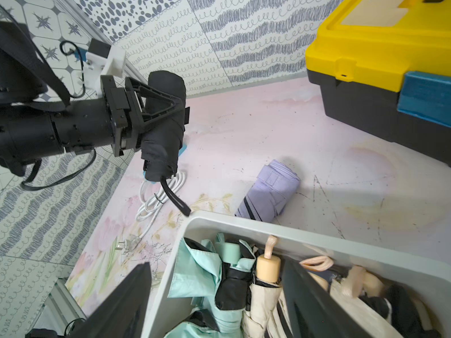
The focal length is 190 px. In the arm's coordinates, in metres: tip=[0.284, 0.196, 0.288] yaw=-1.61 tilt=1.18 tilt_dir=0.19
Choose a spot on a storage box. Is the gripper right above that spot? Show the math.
Storage box: at (239, 222)
Going straight down, the gripper lands at: (304, 306)
Offset right in the picture ≈ -0.035 m
Offset up in the picture ≈ 0.077 m
Picture right, in the arm's axes = (cos(yaw), sin(yaw)) = (cos(-1.61), sin(-1.61)) = (-0.039, -0.999)
Picture up, in the arm's axes = (-sin(yaw), cos(yaw)) = (0.999, -0.039)
Move = offset right * picture right + offset up * picture up = -0.035 * (-0.039, -0.999) + 0.077 * (0.999, -0.039) = (0.078, 0.032) m
New position = tip + move = (0.284, 0.196) + (0.078, 0.032) = (0.362, 0.228) m
Length of the move = sqrt(0.078^2 + 0.032^2) = 0.084 m
Lined up (within 0.02 m)? 0.084 >= 0.02, so no
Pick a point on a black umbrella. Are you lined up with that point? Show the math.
Black umbrella: at (164, 138)
Going straight down, the gripper lands at: (304, 306)
Offset right in the picture ≈ -0.105 m
Offset up in the picture ≈ 0.172 m
Picture right, in the arm's axes = (cos(yaw), sin(yaw)) = (cos(-1.61), sin(-1.61)) = (-0.039, -0.999)
Picture up, in the arm's axes = (-sin(yaw), cos(yaw)) = (0.999, -0.039)
Move = offset right * picture right + offset up * picture up = -0.105 * (-0.039, -0.999) + 0.172 * (0.999, -0.039) = (0.176, 0.098) m
New position = tip + move = (0.284, 0.196) + (0.176, 0.098) = (0.460, 0.294) m
Length of the move = sqrt(0.176^2 + 0.098^2) = 0.201 m
Lined up (within 0.02 m)? 0.201 >= 0.02, so no
